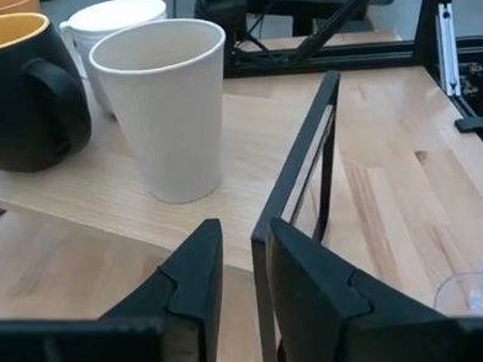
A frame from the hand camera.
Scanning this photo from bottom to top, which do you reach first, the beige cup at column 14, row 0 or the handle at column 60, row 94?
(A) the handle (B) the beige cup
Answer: (A)
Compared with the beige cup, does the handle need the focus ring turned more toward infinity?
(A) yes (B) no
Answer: (B)
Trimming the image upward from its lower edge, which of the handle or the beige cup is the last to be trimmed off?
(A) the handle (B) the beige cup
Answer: (B)
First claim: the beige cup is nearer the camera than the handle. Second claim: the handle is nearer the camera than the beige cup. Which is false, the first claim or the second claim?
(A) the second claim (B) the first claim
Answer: (B)
